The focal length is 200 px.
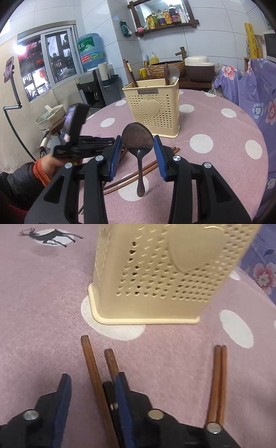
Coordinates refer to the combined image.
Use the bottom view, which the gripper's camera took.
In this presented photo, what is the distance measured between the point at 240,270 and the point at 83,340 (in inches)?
17.96

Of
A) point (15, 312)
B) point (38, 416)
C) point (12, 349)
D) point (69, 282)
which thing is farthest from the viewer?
point (69, 282)

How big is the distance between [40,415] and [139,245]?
0.122 m

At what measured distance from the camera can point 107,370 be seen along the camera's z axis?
159mm

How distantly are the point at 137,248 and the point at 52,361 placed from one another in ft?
0.361

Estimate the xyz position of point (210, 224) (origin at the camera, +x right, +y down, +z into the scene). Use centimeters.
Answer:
(6.0, -8.2, 12.4)

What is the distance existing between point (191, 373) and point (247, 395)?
8.3 centimetres

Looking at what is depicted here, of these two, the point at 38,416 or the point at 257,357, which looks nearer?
the point at 38,416

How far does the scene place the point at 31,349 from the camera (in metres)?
0.146

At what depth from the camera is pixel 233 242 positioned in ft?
0.471

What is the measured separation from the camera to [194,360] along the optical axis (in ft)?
0.647

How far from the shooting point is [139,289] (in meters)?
0.169

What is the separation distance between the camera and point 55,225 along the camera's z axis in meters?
0.300

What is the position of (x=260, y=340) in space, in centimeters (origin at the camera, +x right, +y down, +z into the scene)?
(20.2, 0.9, 27.0)

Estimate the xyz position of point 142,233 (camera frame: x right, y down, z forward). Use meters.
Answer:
(0.006, -0.069, 0.119)

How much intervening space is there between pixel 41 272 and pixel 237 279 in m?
0.392

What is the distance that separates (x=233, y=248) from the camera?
14.9cm

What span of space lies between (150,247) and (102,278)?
0.050m

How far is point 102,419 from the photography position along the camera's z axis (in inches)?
5.23

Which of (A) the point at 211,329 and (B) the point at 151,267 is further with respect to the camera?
(A) the point at 211,329

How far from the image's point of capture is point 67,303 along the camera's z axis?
189mm

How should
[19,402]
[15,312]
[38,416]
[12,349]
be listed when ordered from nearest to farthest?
[38,416] < [19,402] < [12,349] < [15,312]
